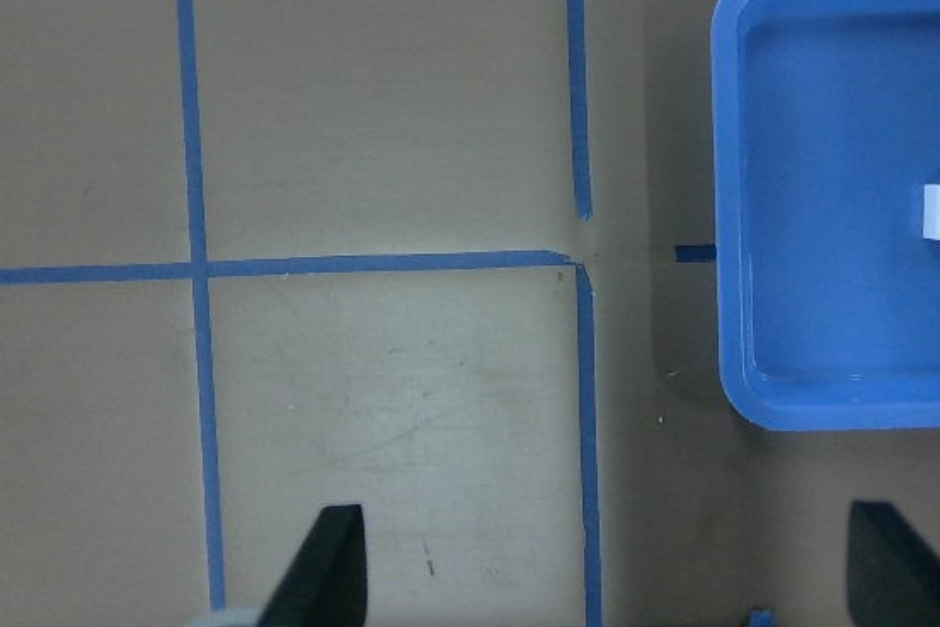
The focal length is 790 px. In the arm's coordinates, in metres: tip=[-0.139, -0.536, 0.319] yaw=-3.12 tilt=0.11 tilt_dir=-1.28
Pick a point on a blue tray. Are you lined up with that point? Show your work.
Blue tray: at (876, 79)
Where the gripper would land: (589, 315)
Error right in the picture ≈ 0.172 m
Error up in the picture ≈ 0.140 m
Picture right, in the arm's axes = (cos(yaw), sin(yaw)) = (cos(-3.12), sin(-3.12)) = (-1.000, -0.022)
Picture up, in the arm's axes = (-sin(yaw), cos(yaw)) = (0.022, -1.000)
Move = error right × picture right + error up × picture up = 0.172 × (-1.000, -0.022) + 0.140 × (0.022, -1.000) = (-0.169, -0.144) m
New position = tip + move = (-0.139, -0.536) + (-0.169, -0.144) = (-0.308, -0.680) m
Distance to move = √((-0.169)² + (-0.144)²) = 0.222 m
Lined up (within 0.02 m)? 0.222 ≥ 0.02, so no
